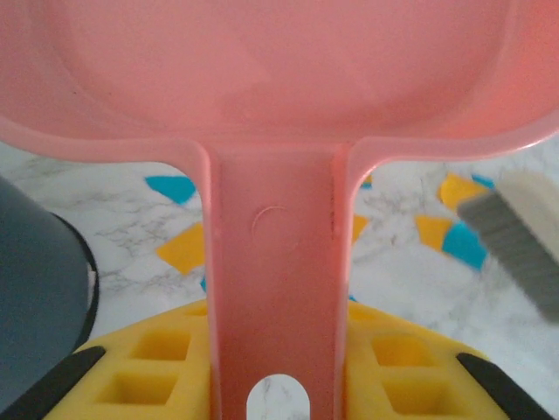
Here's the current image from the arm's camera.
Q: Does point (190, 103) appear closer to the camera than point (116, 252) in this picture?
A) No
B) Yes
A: B
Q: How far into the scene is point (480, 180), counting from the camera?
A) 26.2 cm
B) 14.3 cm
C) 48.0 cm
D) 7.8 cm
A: C
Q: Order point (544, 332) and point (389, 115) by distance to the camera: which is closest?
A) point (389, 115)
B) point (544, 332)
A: A
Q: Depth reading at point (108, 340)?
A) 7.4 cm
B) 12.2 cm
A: A
